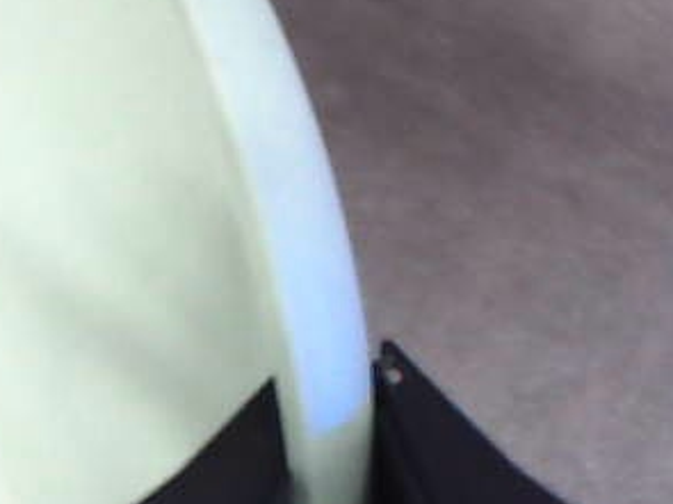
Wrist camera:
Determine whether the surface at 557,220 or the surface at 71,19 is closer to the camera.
the surface at 71,19
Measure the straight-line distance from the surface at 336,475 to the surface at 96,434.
10.0 cm
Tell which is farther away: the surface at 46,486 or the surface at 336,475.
the surface at 46,486
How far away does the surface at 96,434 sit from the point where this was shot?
19.2 cm
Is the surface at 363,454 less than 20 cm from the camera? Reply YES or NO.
YES
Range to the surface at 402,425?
10.7 cm
